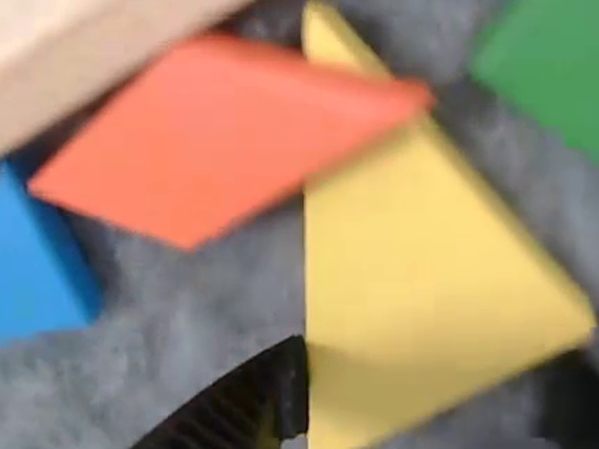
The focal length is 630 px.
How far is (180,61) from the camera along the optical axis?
96 mm

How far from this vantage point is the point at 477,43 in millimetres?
97

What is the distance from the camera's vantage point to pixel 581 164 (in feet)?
0.338

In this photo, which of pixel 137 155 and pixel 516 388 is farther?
pixel 516 388

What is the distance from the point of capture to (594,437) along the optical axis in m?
0.092

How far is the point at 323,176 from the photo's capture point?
0.105 m

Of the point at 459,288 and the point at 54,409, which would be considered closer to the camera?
the point at 459,288

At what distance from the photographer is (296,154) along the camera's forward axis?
97 millimetres

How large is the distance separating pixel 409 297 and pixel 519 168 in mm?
29

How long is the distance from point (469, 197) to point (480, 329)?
0.025 m

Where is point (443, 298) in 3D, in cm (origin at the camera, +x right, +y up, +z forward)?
(2.5, -1.3, 10.8)

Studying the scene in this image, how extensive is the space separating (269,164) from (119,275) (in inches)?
1.96

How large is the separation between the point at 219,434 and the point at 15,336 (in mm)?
56

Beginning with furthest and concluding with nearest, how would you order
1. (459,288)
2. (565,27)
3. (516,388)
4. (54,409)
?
(54,409)
(516,388)
(459,288)
(565,27)

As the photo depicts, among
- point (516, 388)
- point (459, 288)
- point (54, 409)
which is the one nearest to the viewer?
point (459, 288)

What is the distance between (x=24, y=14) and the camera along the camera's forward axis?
4.28 inches

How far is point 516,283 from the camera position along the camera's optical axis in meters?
0.103

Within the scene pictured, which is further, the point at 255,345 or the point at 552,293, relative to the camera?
the point at 255,345

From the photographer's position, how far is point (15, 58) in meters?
0.111

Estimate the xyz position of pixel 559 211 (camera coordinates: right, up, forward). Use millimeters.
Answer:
(45, 2, 108)

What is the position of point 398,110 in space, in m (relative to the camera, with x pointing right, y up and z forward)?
(0.014, 0.016, 0.089)

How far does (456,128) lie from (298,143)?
0.028 meters

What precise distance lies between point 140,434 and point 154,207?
0.072m
